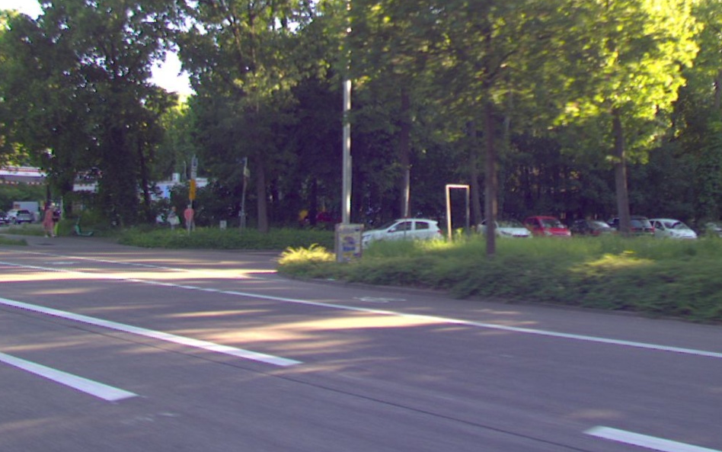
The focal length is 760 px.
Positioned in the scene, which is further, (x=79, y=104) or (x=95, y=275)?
(x=79, y=104)

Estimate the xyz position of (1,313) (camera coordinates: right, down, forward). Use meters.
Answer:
(-5.09, 1.20, 11.05)

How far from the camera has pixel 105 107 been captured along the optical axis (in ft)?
122

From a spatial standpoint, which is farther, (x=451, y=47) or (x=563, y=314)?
(x=451, y=47)

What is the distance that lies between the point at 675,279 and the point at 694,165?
4222cm

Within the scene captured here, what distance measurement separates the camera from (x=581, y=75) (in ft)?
47.5

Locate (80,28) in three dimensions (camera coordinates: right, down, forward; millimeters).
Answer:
(-11714, -8028, 31768)

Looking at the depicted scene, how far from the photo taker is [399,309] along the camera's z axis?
1236 centimetres

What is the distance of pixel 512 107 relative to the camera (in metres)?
17.0

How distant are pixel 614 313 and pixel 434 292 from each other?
3.83 m

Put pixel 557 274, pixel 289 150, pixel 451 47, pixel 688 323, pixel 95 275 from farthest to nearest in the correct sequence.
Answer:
pixel 289 150 > pixel 95 275 > pixel 451 47 > pixel 557 274 > pixel 688 323

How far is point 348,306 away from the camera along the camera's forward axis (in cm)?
1264

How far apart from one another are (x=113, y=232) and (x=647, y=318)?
35953 mm

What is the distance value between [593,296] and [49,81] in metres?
32.1

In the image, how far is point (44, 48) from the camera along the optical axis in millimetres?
39710

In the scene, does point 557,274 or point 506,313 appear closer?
point 506,313

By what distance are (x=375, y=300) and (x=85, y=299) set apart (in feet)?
16.2

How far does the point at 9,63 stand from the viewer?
45.0 m

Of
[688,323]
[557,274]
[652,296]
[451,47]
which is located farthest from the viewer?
[451,47]

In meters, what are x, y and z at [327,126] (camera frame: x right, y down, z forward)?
(-1.66, -4.93, 38.65)

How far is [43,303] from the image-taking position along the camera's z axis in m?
12.2

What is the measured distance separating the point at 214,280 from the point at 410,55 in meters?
7.56

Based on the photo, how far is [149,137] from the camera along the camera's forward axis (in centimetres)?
4441
